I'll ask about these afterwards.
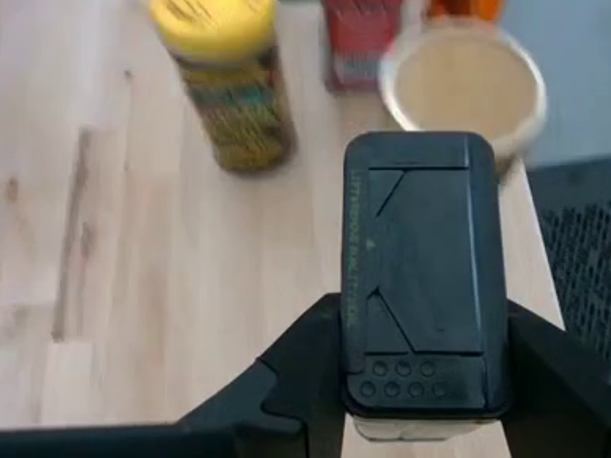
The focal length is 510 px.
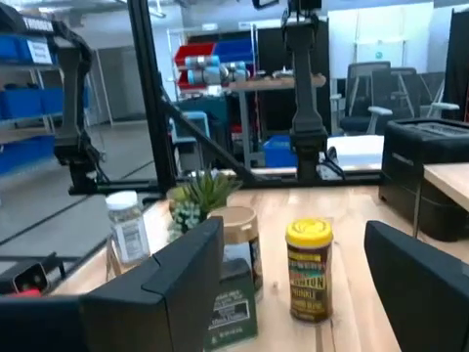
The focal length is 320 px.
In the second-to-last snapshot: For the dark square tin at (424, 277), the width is 0.029 m.
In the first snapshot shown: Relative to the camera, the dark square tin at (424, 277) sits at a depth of 0.092 m.
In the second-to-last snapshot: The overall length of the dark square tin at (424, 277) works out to 0.055 m.
